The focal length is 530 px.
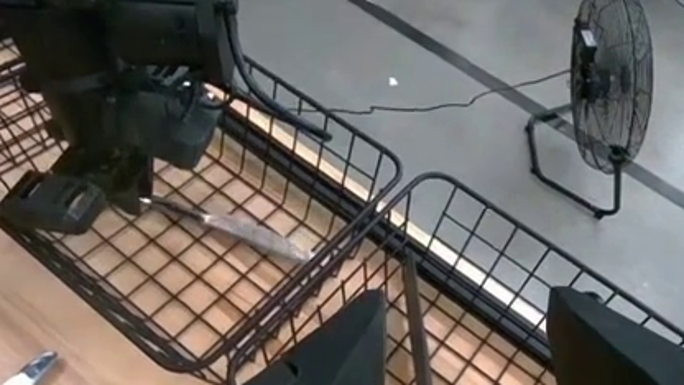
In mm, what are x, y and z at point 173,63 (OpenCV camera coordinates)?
(-102, -79, 351)

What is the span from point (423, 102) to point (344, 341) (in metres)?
1.87

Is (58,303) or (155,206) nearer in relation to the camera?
(58,303)

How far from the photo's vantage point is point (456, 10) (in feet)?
7.39

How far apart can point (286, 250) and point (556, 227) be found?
4.291ft

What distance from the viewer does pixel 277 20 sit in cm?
212.0

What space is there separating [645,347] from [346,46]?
206.6 centimetres

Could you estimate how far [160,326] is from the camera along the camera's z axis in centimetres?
45.4

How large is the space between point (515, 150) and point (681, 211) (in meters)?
0.60

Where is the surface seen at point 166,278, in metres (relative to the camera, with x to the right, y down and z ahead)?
(-0.149, 0.075, 0.484)

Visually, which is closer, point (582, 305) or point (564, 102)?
point (582, 305)

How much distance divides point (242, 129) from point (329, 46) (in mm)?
1550

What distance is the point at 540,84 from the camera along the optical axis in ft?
6.58

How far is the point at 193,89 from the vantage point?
410 millimetres

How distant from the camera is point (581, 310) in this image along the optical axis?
0.09 m

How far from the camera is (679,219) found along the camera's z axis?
1.63 metres

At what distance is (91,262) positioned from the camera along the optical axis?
49.1 centimetres

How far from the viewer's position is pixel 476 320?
46.9cm

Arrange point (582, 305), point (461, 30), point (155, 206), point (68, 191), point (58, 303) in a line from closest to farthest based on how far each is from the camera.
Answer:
point (582, 305)
point (68, 191)
point (58, 303)
point (155, 206)
point (461, 30)

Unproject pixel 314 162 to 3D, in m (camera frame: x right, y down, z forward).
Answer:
(-0.025, -0.030, 0.552)

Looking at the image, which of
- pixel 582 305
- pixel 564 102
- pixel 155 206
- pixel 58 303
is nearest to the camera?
pixel 582 305

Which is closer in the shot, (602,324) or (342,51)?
(602,324)

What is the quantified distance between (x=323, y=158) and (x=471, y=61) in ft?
5.43
